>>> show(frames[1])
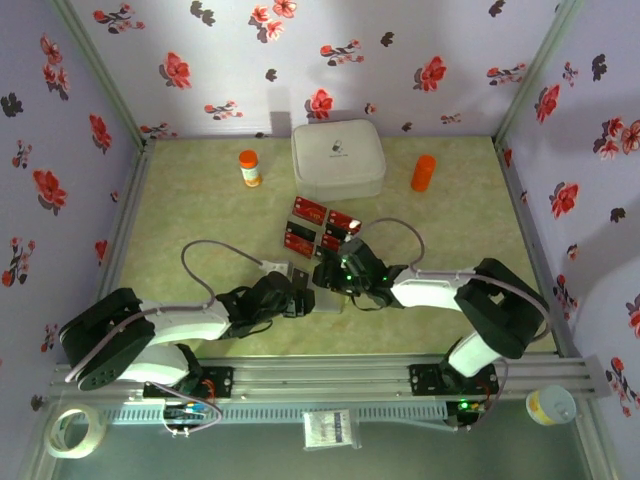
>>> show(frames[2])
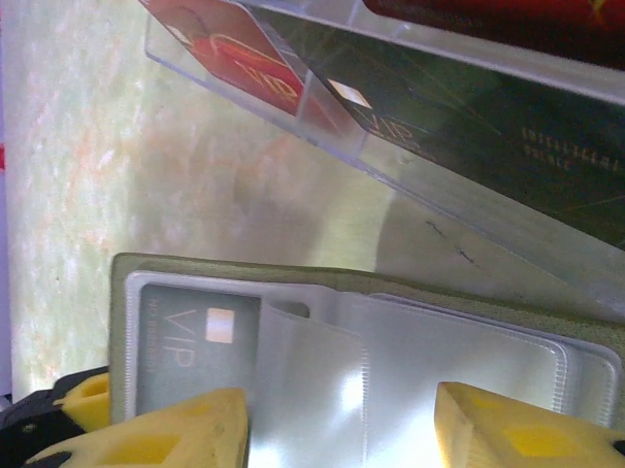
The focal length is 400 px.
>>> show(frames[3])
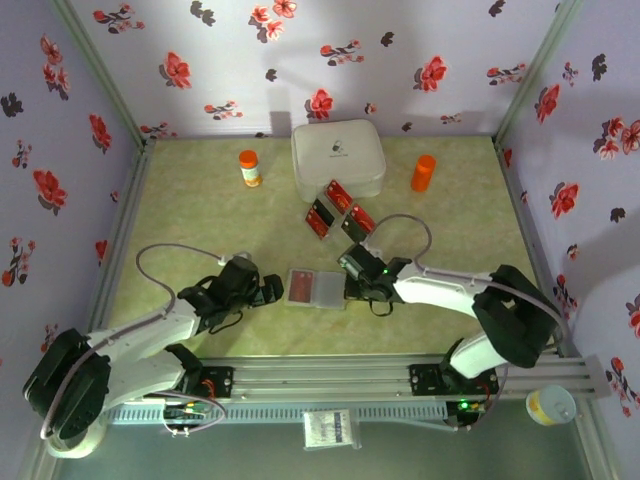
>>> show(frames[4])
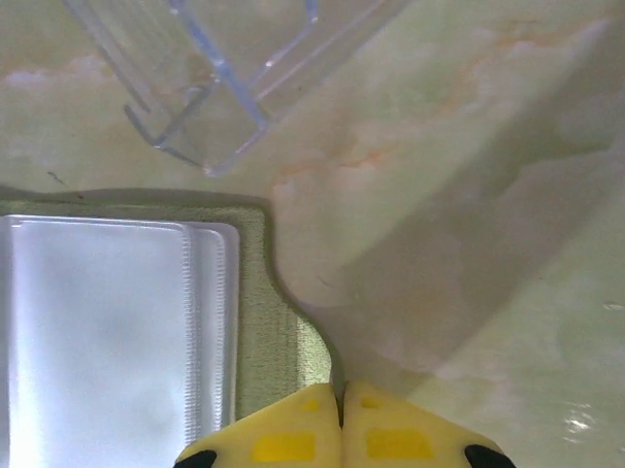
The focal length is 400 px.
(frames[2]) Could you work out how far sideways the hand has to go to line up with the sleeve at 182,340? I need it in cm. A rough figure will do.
left: 5 centimeters
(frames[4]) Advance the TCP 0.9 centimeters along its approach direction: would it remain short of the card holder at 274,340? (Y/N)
Y
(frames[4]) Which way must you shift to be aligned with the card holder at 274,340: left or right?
left
